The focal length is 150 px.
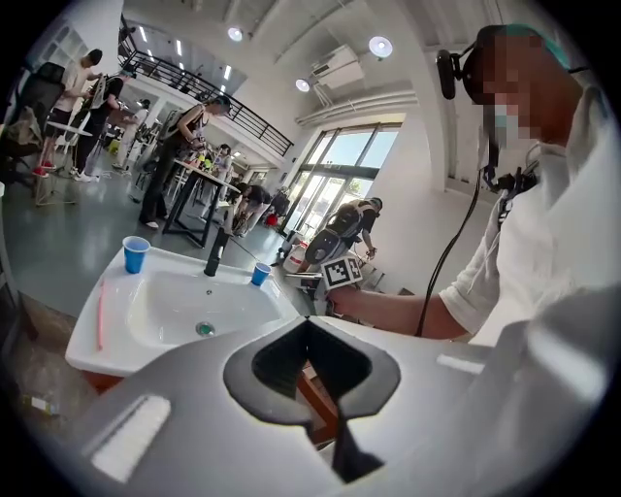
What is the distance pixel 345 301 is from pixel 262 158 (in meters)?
6.38

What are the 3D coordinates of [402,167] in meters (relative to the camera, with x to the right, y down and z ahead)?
(1.812, -1.478, 2.312)

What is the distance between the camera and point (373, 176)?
298.5 centimetres

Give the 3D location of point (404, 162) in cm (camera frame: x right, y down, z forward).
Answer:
(186.8, -158.7, 229.7)

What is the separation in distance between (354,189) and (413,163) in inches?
56.77

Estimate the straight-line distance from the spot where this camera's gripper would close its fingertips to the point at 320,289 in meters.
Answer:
0.25

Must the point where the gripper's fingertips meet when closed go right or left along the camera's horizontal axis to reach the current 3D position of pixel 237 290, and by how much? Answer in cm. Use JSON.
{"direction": "left", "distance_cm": 26.2}

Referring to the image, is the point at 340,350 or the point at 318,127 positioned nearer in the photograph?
the point at 340,350

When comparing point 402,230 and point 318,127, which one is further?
point 318,127

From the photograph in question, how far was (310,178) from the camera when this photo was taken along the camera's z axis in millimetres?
4473

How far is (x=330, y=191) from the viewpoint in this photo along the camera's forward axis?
3.84 m

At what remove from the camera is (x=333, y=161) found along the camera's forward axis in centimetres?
404.1

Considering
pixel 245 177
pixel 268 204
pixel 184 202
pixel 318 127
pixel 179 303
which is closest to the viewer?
pixel 179 303

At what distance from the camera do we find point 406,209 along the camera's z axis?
2137mm

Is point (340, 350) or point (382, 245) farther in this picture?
point (382, 245)

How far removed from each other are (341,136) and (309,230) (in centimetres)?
341.2

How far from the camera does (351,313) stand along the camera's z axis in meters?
0.32

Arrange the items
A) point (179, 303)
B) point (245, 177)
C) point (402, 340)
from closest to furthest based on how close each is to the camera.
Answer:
point (402, 340) → point (179, 303) → point (245, 177)

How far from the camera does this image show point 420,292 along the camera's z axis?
171.9 centimetres

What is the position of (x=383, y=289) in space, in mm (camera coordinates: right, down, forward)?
(1196, 701, 2077)

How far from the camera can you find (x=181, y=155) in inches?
41.04

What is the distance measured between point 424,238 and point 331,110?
16.339ft

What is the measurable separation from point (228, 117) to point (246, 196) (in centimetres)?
431.4

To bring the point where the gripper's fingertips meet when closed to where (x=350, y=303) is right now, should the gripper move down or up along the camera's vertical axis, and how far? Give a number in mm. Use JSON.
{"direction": "down", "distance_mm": 86}

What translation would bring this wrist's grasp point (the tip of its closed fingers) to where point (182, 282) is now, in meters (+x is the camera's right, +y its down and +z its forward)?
(-0.385, 0.063, 0.250)

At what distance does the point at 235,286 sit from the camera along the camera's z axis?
0.49 metres

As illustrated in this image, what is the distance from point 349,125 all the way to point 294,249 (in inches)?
182.99
